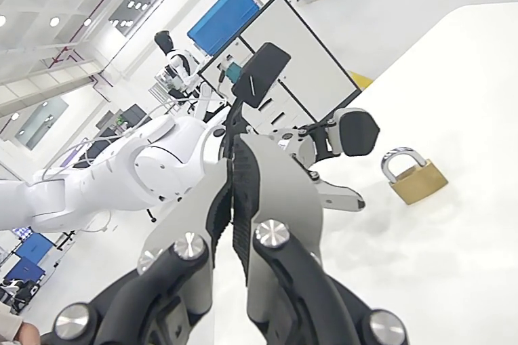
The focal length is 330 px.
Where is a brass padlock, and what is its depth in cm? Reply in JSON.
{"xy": [422, 179], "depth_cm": 30.8}
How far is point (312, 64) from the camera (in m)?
2.056
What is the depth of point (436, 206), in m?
0.299
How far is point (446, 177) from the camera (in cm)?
31.1
